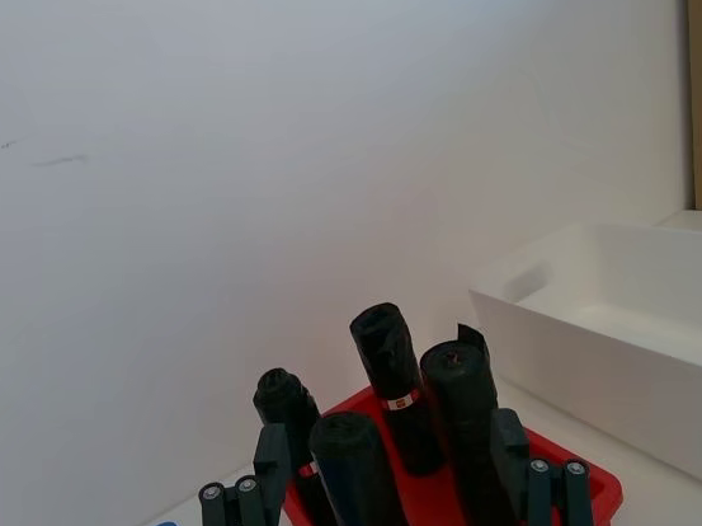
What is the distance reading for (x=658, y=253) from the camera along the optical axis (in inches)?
20.48

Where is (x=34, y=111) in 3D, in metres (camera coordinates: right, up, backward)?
(-0.254, 0.122, -0.409)

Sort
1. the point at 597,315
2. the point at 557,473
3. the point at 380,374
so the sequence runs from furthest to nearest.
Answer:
the point at 597,315
the point at 380,374
the point at 557,473

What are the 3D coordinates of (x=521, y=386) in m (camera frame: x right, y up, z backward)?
(0.178, -0.130, -0.515)

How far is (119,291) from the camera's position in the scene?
18.00 inches

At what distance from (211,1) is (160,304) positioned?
27.9 centimetres

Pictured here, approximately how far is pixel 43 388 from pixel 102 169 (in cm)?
19.7

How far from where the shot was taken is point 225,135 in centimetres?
47.7

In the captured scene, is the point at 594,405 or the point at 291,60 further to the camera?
the point at 291,60

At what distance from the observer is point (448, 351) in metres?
0.329

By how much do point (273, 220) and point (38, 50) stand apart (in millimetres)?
237

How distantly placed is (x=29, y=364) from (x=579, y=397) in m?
0.479

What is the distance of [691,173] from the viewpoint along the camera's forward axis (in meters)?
0.805

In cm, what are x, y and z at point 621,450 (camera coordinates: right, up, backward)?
(22.9, -15.9, -41.1)

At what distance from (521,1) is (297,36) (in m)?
0.297

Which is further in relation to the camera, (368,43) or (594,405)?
(368,43)

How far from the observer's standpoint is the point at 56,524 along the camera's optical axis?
18.32 inches

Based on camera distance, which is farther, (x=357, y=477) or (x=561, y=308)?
(x=561, y=308)

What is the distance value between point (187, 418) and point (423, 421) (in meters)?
0.241

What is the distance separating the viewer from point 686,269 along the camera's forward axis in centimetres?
49.8

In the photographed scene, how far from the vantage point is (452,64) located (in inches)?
22.55

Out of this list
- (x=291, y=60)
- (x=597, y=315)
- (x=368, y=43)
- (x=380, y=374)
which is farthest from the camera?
(x=597, y=315)

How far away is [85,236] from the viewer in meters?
0.438
